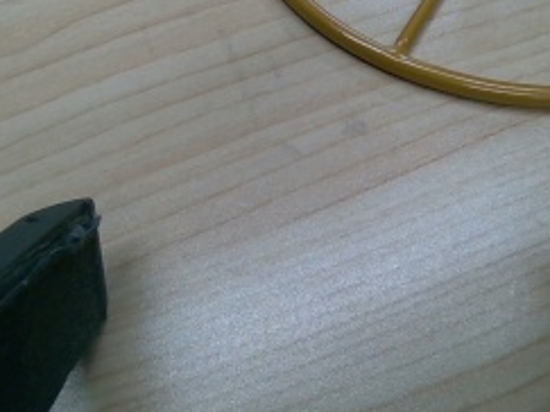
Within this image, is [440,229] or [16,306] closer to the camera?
[16,306]

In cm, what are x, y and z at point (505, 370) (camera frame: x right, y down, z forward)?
(4.5, 3.2, 9.6)

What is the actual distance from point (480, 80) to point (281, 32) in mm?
53

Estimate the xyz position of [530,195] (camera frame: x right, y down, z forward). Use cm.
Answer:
(5.8, -0.2, 11.0)

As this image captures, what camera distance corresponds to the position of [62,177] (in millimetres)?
116

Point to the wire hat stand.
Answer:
[490, 87]

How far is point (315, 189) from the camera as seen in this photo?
0.11 m

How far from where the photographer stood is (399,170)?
114mm

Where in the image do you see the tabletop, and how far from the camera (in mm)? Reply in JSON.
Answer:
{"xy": [263, 256], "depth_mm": 107}

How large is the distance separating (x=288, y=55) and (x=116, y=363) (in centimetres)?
8.4

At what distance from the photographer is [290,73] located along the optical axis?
0.13 meters

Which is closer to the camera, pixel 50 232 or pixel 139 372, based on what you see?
pixel 50 232

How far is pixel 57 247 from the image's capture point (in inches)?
2.86

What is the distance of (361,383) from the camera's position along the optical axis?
3.79 inches

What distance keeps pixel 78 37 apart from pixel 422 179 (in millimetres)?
98

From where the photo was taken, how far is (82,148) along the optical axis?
0.12 metres

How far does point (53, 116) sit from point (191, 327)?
64 millimetres

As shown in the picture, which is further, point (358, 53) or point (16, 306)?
point (358, 53)

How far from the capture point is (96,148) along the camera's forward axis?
119 millimetres
